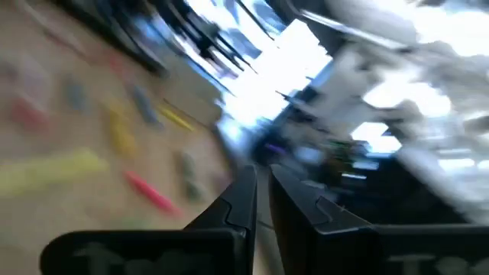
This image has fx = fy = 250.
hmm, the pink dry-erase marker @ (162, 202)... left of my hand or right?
left

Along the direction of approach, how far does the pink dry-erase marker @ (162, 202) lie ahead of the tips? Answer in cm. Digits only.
19.0

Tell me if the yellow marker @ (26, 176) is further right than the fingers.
no

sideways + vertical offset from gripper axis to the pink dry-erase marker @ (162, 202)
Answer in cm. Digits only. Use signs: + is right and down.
(-12.1, 14.9)

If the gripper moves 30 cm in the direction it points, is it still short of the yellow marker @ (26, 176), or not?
no

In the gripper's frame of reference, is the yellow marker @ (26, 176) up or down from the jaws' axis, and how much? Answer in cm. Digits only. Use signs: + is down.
6.4

